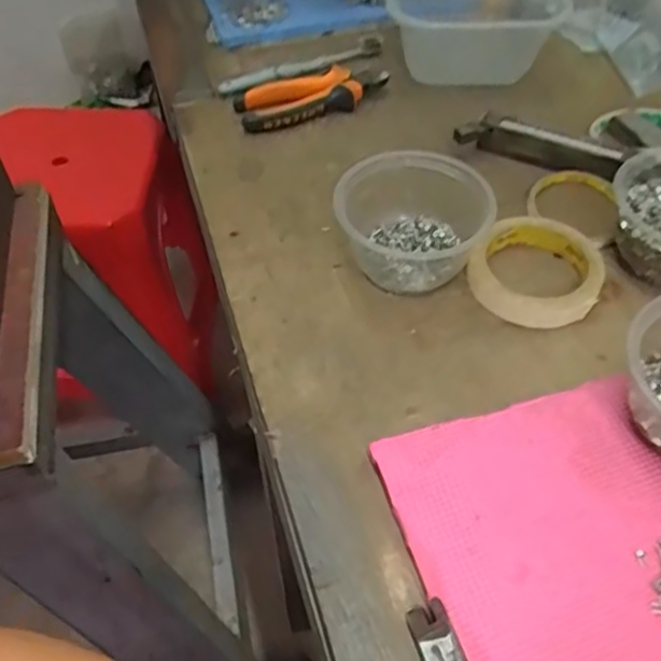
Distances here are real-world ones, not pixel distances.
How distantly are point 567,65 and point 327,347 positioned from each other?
40.3 centimetres

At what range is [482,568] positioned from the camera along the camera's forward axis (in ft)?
1.292

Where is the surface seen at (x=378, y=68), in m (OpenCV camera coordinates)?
(0.047, -0.258, 0.698)

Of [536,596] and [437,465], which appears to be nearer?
[536,596]

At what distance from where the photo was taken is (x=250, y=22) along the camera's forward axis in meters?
0.750

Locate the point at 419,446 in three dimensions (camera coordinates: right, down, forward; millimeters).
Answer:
(55, 72, 439)

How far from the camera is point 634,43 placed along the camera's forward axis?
27.72 inches

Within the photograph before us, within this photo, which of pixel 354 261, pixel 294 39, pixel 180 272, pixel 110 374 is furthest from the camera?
pixel 180 272

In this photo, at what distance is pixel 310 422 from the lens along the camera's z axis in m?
0.466

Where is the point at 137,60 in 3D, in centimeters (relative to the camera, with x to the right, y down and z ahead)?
(-40.1, -55.9, 146.9)

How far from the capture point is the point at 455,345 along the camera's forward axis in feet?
1.656

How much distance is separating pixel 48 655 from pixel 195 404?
66.4 centimetres

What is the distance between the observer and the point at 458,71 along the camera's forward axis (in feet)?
2.249

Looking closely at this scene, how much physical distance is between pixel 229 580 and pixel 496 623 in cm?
63.8

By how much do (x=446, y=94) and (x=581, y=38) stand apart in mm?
189

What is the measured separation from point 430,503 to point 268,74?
45.3cm

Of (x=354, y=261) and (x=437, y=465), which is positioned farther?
(x=354, y=261)

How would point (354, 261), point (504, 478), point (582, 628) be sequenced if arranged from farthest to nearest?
point (354, 261), point (504, 478), point (582, 628)

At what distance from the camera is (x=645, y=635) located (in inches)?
14.59

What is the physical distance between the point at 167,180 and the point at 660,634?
2.621 ft

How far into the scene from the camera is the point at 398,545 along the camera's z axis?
414 millimetres

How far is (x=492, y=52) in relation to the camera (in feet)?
2.156

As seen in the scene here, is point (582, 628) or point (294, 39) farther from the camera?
point (294, 39)
